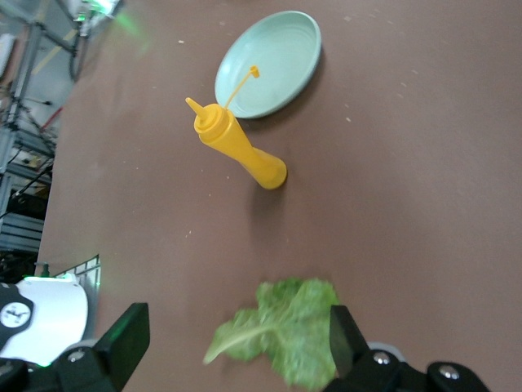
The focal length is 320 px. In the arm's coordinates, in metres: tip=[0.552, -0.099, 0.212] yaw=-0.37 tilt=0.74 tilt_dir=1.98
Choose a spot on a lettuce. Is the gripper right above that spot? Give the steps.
Lettuce: pixel (287, 328)
Where the gripper would land: (361, 316)
Gap right in the image ≈ -0.077 m
Gap up in the image ≈ -0.011 m
Image right, in the arm's axes = (cos(yaw), sin(yaw)) = (cos(-0.37), sin(-0.37)) = (0.932, -0.362)
Image up, in the arm's axes = (-sin(yaw), cos(yaw)) = (0.362, 0.932)
Move = gap right * image right + gap up * image up = -0.077 * (0.932, -0.362) + (-0.011) * (0.362, 0.932) = (-0.076, 0.018) m
Target = tip + move = (0.552, -0.099) + (-0.076, 0.018) = (0.476, -0.081) m
Length of the move = sqrt((-0.076)^2 + 0.018^2) = 0.078 m
Lined up (within 0.02 m)? 0.078 >= 0.02, so no
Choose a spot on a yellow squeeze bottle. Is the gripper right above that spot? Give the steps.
Yellow squeeze bottle: pixel (216, 126)
Where the gripper would land: (361, 316)
Gap right in the image ≈ -0.080 m
Gap up in the image ≈ 0.182 m
Image right, in the arm's axes = (cos(yaw), sin(yaw)) = (cos(-0.37), sin(-0.37)) = (0.932, -0.362)
Image up, in the arm's axes = (-sin(yaw), cos(yaw)) = (0.362, 0.932)
Move = gap right * image right + gap up * image up = -0.080 * (0.932, -0.362) + 0.182 * (0.362, 0.932) = (-0.009, 0.199) m
Target = tip + move = (0.552, -0.099) + (-0.009, 0.199) = (0.543, 0.100) m
Length of the move = sqrt((-0.009)^2 + 0.199^2) = 0.199 m
Lined up (within 0.02 m)? 0.199 >= 0.02, so no
